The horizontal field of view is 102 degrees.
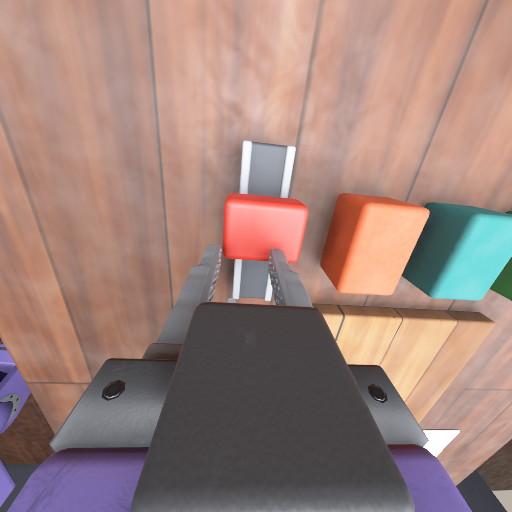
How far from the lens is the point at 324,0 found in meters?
0.158

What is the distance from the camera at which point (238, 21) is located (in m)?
0.160

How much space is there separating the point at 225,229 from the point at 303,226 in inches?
2.38

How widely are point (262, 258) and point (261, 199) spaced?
0.047 m

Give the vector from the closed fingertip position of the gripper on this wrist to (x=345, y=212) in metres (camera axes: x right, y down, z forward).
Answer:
(0.095, -0.042, 0.030)

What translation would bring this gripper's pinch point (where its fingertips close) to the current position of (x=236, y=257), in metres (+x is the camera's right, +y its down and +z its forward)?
(-0.007, 0.001, 0.001)

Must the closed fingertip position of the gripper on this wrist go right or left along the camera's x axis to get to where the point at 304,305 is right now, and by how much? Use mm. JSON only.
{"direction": "right", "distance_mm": 33}

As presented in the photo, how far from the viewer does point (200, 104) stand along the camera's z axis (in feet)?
0.596

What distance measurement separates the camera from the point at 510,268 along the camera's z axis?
228 mm

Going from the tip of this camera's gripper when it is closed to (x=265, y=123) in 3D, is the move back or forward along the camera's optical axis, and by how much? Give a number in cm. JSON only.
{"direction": "forward", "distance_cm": 2.2}

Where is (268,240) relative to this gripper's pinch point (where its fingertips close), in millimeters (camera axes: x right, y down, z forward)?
(19, -12, -5)

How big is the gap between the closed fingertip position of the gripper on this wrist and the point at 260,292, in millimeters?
82

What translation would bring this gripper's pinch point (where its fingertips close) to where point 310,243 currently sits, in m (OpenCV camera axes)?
(0.073, -0.015, 0.075)

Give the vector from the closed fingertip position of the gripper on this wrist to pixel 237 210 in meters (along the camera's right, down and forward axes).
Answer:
(-0.005, -0.033, -0.016)

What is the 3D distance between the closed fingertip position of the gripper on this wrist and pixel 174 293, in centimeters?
14.3

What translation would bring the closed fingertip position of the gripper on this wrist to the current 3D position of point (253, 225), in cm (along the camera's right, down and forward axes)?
(0.7, -2.3, -1.1)

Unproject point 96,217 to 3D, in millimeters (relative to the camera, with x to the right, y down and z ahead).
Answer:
(-168, -41, 218)

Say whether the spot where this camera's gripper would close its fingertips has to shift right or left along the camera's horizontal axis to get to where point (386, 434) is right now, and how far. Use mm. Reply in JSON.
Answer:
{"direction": "right", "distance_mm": 39}

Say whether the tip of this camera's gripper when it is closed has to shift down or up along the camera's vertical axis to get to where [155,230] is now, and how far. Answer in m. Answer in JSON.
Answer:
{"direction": "up", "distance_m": 0.028}

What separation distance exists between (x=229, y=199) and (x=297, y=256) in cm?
7.1
